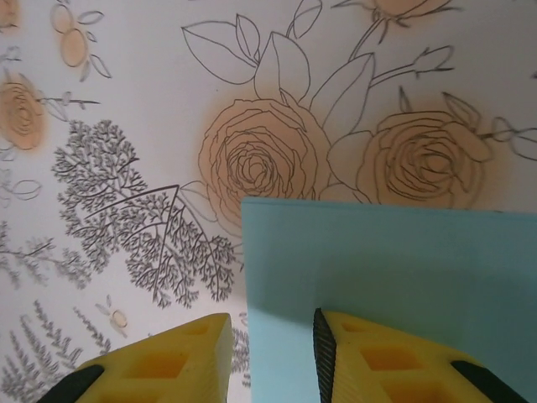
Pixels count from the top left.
[INFO] sideways offset of the turquoise paper at <445, 276> from fingertips: Right 39 millimeters.
[INFO] Image up/down needed from the gripper axis for the turquoise paper at <445, 276>: Up.
